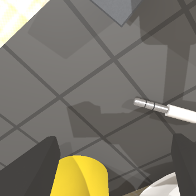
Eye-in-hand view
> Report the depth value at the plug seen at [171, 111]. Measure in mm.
165 millimeters
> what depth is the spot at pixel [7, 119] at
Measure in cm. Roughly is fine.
20 centimeters
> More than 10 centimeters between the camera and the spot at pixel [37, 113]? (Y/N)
Y
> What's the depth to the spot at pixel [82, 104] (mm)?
182 millimeters
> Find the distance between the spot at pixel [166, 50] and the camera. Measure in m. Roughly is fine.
0.15 meters
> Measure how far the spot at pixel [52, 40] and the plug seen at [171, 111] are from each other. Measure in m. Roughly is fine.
0.11 meters
